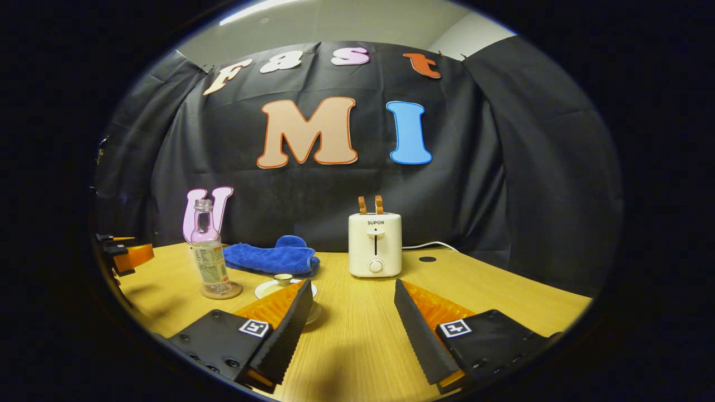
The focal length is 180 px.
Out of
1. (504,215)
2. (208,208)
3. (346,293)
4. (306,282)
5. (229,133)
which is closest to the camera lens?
(306,282)

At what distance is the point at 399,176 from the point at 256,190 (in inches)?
21.67

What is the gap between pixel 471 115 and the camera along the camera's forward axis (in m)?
0.593

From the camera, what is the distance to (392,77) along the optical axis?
65.0cm

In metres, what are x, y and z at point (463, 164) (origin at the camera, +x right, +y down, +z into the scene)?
(0.403, -0.176, 0.596)

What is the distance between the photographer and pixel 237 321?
58 mm

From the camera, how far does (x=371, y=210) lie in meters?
0.633

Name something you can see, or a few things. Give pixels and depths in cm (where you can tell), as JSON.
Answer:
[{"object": "white toaster", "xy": [375, 245], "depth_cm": 39.0}, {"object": "wooden table", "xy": [357, 346]}, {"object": "teacup", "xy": [283, 277], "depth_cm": 21.4}, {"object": "round coaster", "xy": [222, 292], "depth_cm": 23.0}, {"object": "bottle", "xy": [208, 251], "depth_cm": 22.3}]

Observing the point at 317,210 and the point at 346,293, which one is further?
the point at 317,210

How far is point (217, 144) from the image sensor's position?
1.940 feet

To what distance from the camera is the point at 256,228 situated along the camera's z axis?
2.090 ft

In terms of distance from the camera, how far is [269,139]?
596 millimetres

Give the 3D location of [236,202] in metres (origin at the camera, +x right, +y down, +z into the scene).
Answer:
(-0.497, -0.011, 0.614)

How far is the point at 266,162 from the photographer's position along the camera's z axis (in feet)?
1.985

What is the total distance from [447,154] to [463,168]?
90 mm

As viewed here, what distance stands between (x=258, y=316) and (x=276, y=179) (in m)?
0.632

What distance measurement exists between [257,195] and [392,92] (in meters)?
0.756

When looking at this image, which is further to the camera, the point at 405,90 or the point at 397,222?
the point at 405,90
